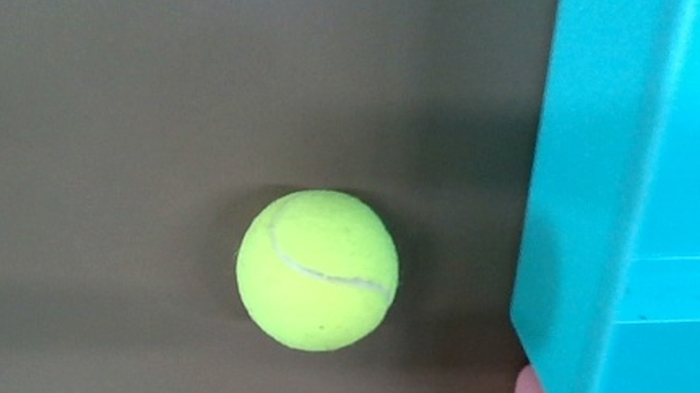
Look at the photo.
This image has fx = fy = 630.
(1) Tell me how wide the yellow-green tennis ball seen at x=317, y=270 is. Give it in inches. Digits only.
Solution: 2.7
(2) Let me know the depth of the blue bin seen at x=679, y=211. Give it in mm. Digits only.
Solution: 307
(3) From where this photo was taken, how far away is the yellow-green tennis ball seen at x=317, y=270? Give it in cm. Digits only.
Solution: 24.4
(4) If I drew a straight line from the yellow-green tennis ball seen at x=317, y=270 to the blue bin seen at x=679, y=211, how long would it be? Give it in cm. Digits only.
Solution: 19.0
